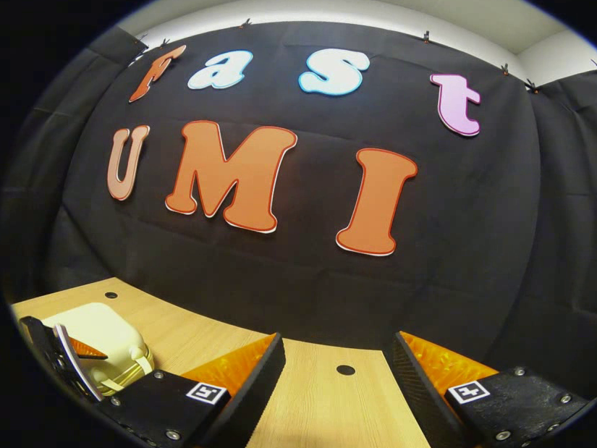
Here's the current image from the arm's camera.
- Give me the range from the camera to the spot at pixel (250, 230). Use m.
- about 0.605 m
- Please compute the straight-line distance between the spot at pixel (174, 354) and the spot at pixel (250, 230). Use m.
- about 0.437 m
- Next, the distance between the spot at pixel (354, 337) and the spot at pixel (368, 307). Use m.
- about 0.130 m
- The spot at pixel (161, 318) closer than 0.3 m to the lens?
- no
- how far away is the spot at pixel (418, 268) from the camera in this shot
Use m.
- about 0.555 m
